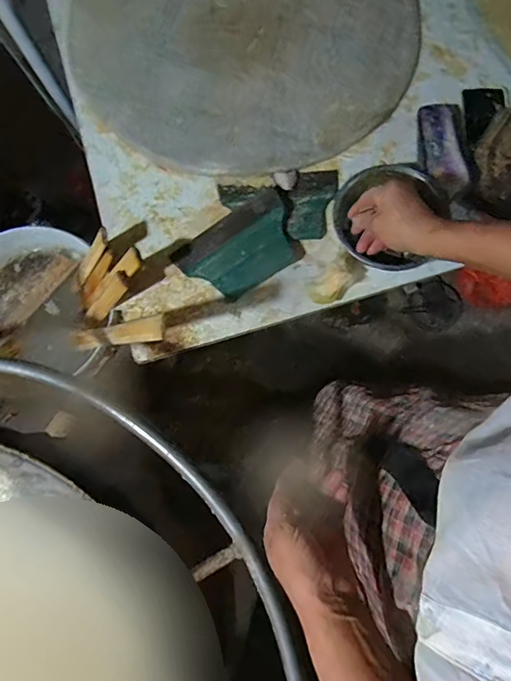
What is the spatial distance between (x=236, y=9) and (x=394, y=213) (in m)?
0.590

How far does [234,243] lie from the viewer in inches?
27.15

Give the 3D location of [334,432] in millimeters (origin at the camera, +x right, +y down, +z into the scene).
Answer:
(127, 147, 714)

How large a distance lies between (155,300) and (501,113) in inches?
25.39

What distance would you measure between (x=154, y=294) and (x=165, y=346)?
0.278 feet

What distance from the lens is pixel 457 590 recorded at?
245mm

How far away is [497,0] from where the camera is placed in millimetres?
759

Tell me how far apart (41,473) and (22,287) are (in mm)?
426

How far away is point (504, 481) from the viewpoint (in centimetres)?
23.6

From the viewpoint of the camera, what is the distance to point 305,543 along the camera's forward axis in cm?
38.8

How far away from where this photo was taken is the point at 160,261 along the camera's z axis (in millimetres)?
699

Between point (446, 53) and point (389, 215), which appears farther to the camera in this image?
point (446, 53)

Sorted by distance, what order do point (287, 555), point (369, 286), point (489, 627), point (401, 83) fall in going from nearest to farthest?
point (489, 627) < point (287, 555) < point (369, 286) < point (401, 83)

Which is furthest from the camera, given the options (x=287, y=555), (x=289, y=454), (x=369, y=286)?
(x=289, y=454)

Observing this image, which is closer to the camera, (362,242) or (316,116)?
(362,242)

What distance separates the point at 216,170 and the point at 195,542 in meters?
0.635

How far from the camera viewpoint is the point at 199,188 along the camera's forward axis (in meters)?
0.729

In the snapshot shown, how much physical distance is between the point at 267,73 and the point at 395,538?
0.732 m

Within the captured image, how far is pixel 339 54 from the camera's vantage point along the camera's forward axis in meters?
0.758

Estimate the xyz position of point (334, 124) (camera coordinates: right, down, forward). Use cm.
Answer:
(13.3, -36.6, 72.8)

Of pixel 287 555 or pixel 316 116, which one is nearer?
pixel 287 555

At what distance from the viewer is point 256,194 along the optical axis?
2.322 ft

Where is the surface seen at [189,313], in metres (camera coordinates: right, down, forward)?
(-0.104, -0.043, 0.684)
